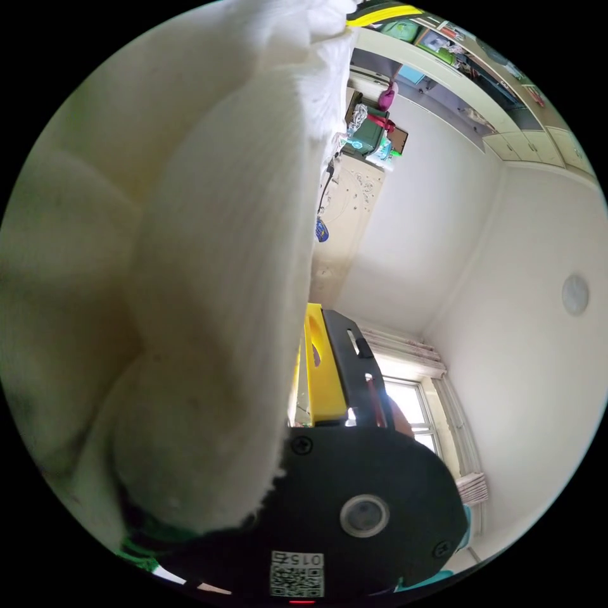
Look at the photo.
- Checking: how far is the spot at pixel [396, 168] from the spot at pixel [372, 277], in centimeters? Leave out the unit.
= 199.5
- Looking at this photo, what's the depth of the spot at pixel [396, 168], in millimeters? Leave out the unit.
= 2150
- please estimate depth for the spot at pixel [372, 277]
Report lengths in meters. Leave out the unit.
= 3.143
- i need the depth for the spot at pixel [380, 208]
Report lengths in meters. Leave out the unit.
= 2.543
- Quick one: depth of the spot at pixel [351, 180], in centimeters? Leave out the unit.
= 228.7
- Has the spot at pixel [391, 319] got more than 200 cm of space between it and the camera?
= yes
